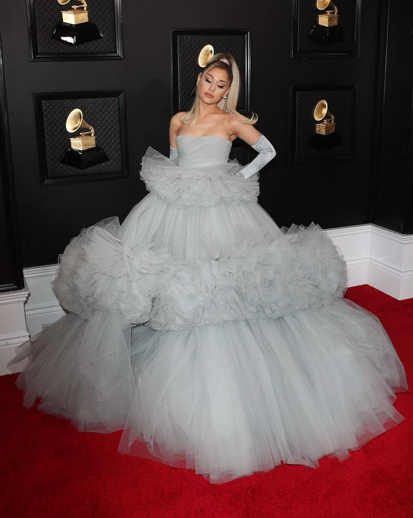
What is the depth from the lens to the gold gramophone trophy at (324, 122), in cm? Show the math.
Edge pixels: (325, 100), (317, 150)
True span across the line of sight ~ 38.0 cm
Span in pixels = sqrt((325 - 317)**2 + (150 - 100)**2) = 51 px
Focal length ~ 550 px
Depth = focal length * true span / span in pixels = 550 * 38.0 / 51 = 409.8 cm
